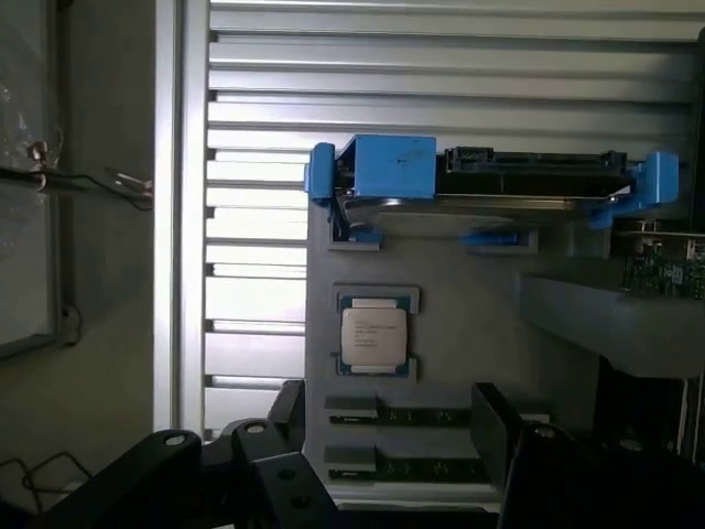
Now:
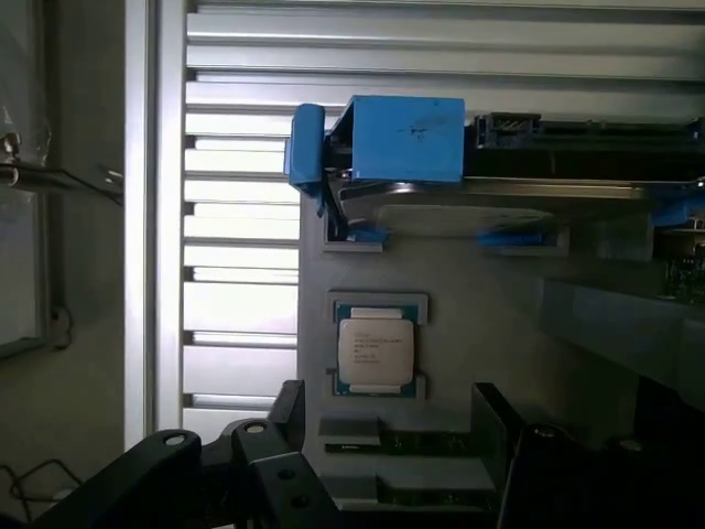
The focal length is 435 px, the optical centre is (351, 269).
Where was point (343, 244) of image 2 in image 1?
[345, 243]
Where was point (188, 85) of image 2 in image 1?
[210, 105]
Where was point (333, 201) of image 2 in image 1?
[339, 210]
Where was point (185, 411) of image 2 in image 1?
[207, 390]
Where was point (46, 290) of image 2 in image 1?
[58, 288]
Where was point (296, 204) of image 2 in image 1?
[305, 209]
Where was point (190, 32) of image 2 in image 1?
[211, 59]
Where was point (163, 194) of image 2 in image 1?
[187, 200]
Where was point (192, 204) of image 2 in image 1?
[213, 208]
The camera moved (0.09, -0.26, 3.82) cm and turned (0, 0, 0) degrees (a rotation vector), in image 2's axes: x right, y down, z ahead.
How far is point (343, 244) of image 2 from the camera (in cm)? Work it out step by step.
Same point in image 1: (345, 243)
Lens distortion: small
With the camera's turn undone = (345, 243) rotated by (0, 0, 0) degrees = (345, 243)
Parallax in x = 345 - 343 = 2 px, too small to triangulate
Depth by eye ≈ 21.8 cm
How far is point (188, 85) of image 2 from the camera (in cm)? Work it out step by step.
Same point in image 1: (210, 105)
Lens distortion: small
With the camera's turn undone = (210, 105) rotated by (0, 0, 0) degrees = (210, 105)
Parallax in x = 210 - 188 = 22 px
Pixels from centre = 210 - 351 = -141 px
Depth = (focal length × move right - pixels from centre × move ahead) / parallax = (435 × 0.09 - (-141) × 3.82) / 22 = (39.15 - (-538.62)) / 22 = 577.77 / 22 = 26.3 cm
